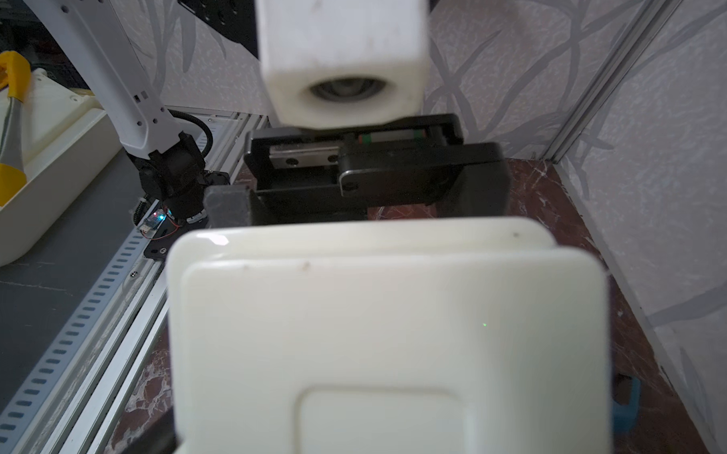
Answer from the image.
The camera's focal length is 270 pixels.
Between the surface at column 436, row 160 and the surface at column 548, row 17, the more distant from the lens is the surface at column 548, row 17.
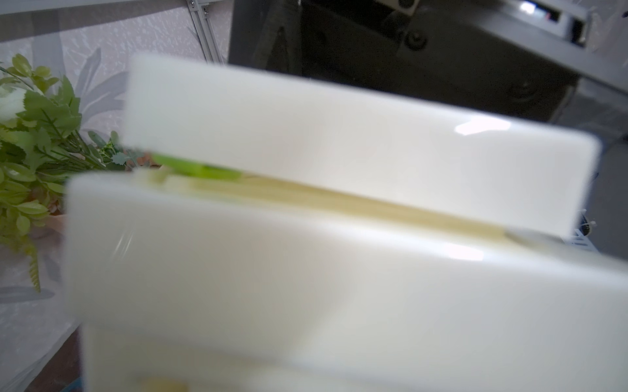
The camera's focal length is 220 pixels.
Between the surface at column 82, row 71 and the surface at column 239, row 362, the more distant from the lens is the surface at column 82, row 71.
